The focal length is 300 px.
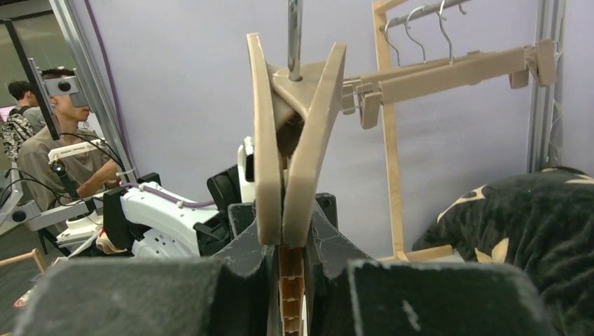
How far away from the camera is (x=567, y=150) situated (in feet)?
2.359

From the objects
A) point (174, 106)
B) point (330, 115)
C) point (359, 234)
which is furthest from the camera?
point (359, 234)

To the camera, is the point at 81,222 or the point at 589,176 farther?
the point at 81,222

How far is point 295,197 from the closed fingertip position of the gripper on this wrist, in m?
0.076

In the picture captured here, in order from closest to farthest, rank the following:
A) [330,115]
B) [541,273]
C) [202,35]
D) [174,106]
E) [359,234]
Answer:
[330,115]
[541,273]
[202,35]
[174,106]
[359,234]

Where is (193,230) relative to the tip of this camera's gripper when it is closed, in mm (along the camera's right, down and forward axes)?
(-140, 69, 270)

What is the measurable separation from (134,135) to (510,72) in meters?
0.760

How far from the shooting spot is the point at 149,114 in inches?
28.50

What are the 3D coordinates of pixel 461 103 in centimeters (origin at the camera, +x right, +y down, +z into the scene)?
(40.2, -15.8, 73.1)

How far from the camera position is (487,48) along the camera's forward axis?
2.269ft

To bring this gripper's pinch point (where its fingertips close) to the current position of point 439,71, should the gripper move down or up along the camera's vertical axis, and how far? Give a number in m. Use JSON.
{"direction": "up", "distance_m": 0.135}

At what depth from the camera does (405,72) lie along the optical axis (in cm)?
42.1

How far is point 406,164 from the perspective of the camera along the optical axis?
2.548ft

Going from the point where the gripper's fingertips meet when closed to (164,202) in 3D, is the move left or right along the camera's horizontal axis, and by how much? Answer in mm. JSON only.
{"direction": "left", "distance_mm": 204}

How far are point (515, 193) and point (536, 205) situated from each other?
0.189 feet

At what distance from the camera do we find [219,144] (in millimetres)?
749

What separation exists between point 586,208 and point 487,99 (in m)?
0.326

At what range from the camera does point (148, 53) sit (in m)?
0.682

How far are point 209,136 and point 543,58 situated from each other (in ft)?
2.111

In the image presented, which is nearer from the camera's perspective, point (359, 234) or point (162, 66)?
point (162, 66)

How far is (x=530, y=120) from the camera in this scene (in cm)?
74.1

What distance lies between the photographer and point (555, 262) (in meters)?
0.495

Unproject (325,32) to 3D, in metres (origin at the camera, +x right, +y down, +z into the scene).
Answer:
(0.066, -0.302, 0.667)

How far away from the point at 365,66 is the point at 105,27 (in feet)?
1.923

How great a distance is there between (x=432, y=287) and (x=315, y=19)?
28.09 inches

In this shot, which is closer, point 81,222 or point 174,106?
point 174,106

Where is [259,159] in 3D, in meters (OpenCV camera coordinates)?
(-0.009, -0.002, 0.078)
